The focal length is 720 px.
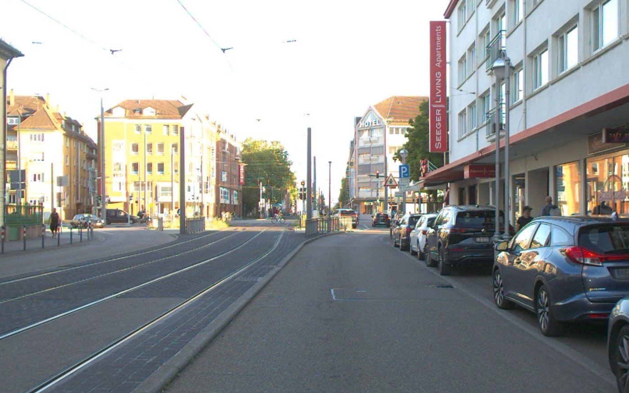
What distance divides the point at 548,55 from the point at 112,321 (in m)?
17.7

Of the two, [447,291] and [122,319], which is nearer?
[122,319]

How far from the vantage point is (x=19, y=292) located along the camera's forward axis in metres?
13.8

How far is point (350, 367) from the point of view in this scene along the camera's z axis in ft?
23.6

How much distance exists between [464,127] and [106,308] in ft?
103

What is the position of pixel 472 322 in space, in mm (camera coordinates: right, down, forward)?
(2243, 1713, 10157)

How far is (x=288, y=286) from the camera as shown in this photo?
1508 cm

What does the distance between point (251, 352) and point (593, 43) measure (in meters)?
15.4

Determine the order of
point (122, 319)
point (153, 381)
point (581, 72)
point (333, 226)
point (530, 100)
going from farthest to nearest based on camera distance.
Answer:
point (333, 226) → point (530, 100) → point (581, 72) → point (122, 319) → point (153, 381)

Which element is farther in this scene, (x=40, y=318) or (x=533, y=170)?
(x=533, y=170)

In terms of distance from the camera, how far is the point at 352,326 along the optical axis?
9.79 metres

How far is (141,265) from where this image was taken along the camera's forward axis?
20.7m

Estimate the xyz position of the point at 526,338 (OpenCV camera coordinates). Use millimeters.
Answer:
(2686, 1713, 9011)

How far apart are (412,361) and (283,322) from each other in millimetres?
3111

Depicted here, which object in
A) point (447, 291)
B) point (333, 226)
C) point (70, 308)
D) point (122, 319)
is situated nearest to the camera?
point (122, 319)

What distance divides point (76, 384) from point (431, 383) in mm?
3114

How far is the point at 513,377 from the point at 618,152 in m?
12.2

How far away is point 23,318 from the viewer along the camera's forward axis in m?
10.1

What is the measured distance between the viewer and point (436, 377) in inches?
266

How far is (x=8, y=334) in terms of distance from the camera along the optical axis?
346 inches

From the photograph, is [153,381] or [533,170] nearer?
[153,381]

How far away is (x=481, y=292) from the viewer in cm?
1383

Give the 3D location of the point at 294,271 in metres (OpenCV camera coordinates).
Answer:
(-0.52, 1.86, 18.69)
